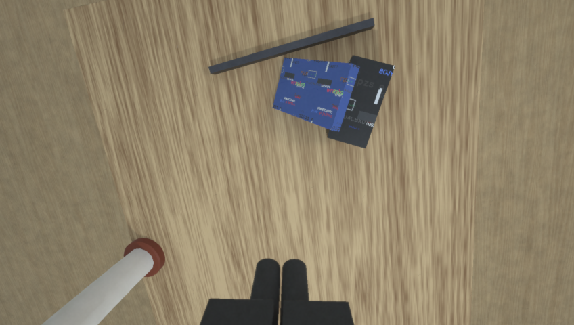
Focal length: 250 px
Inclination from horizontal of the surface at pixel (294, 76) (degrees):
45
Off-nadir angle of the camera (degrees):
16
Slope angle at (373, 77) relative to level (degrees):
0
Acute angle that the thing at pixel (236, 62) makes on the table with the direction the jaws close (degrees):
14
